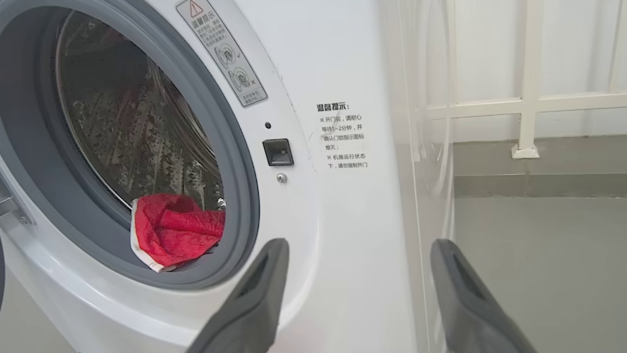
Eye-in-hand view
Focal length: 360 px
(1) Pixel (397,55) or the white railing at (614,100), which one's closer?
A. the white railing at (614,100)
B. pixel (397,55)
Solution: B. pixel (397,55)
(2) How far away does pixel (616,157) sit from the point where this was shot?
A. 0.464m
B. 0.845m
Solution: B. 0.845m
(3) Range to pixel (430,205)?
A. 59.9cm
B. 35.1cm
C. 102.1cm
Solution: B. 35.1cm
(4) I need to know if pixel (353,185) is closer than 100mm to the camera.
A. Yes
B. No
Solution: B. No
